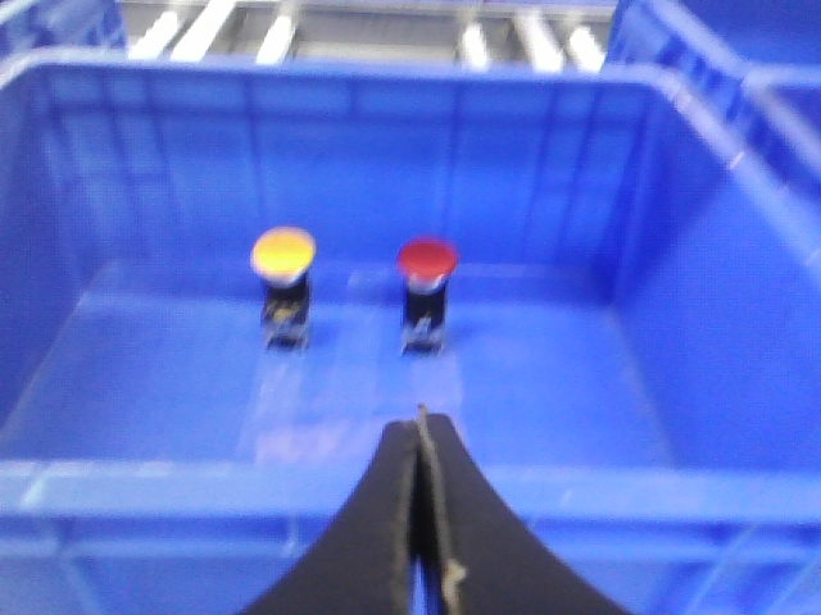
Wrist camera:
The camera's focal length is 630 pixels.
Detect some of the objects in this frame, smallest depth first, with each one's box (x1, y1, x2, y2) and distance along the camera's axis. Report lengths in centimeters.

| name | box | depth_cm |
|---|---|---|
| bottle with yellow cap | [251, 227, 316, 347] | 40.0 |
| bottle with red cap | [398, 237, 458, 352] | 40.4 |
| blue plastic bin | [0, 51, 821, 615] | 48.2 |
| blue plastic bin | [608, 0, 821, 119] | 73.3 |

